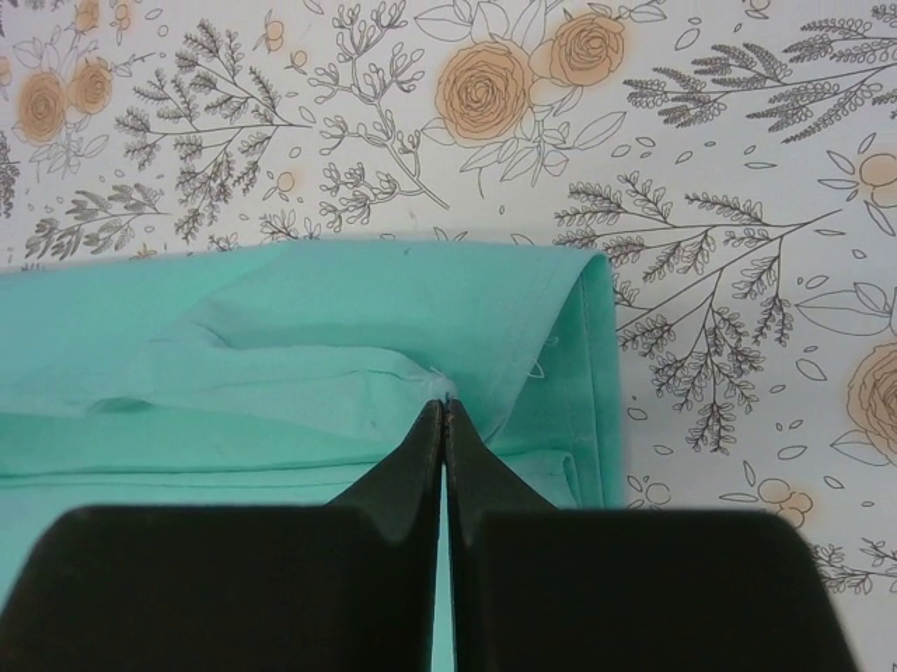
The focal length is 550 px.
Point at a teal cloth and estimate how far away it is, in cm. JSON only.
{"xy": [257, 374], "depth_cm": 24.3}
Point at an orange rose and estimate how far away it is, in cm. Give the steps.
Location: (487, 77)
Endpoints: (436, 99), (532, 83)
Span in the image = sqrt((532 - 436)^2 + (99 - 83)^2) = 97 px
Real span ≈ 3.9 cm
Depth = focal length * real span / span in the image = 550 * 3.9 / 97 = 22.1 cm
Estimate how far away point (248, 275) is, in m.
0.252
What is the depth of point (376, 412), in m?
0.220
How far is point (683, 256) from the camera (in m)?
0.190
